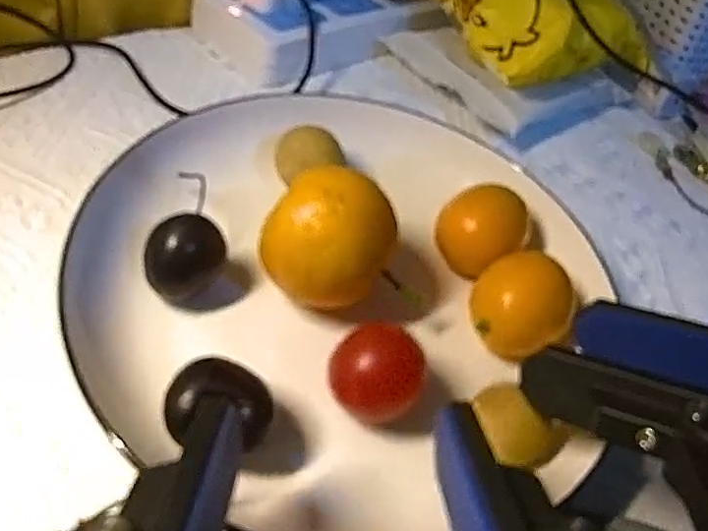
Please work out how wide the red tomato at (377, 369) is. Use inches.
1.0
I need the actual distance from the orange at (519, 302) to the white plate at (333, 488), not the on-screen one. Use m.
0.078
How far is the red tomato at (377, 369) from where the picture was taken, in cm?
15.4
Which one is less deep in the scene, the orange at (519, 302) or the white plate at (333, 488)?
white plate
